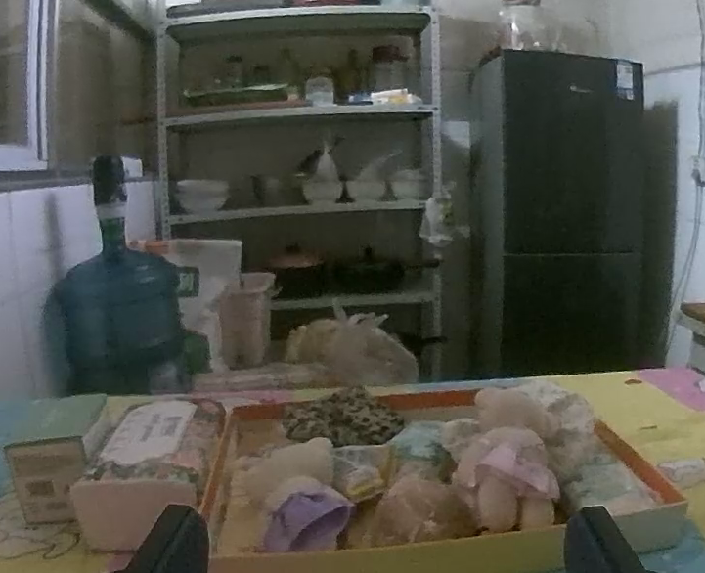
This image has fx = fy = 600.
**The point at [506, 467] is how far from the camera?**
1.1 feet

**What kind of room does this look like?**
A kitchen or storage area.

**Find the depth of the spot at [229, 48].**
7.6 feet

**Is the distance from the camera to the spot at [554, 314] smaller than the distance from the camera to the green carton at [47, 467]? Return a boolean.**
false

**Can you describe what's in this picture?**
A shallow tray holding small plush toys and other soft items sits on a colourful table beside two boxy packages, with a large blue water bottle, metal shelves of kitchenware and a dark fridge behind.

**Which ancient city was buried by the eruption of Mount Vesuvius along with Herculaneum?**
Pompeii was buried by the eruption in AD 79.

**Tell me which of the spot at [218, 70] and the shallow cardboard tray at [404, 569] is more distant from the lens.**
the spot at [218, 70]

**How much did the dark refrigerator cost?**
Can't tell from the photo.

